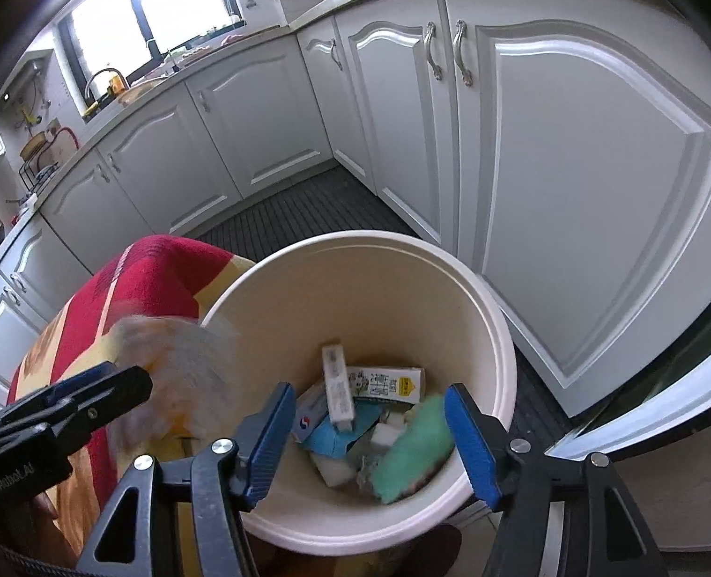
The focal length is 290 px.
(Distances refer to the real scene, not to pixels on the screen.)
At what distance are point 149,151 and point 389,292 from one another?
3.982 feet

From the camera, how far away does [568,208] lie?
0.28m

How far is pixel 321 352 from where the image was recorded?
365 millimetres

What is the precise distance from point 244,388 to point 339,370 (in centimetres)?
12.3

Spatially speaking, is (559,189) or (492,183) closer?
(559,189)

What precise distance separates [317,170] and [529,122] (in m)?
1.15

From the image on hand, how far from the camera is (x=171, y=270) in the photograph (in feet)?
0.84

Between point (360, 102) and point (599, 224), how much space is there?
2.266ft

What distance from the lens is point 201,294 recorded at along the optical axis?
12.22 inches

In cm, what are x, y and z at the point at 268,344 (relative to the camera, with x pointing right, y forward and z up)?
(-9.6, 30.3, -6.0)

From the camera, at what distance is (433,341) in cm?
31.4

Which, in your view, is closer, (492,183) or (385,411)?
(385,411)

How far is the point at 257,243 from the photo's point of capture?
1.08m

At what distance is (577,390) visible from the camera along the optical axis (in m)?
0.38

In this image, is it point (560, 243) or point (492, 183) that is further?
point (492, 183)

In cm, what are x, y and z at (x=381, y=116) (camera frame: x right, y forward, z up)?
(6.1, 64.7, 44.3)

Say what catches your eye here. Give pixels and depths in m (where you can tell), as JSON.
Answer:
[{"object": "cream trash bin", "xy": [499, 330], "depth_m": 0.178}, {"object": "green cloth", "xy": [410, 456]}]

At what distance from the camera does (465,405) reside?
0.09 meters
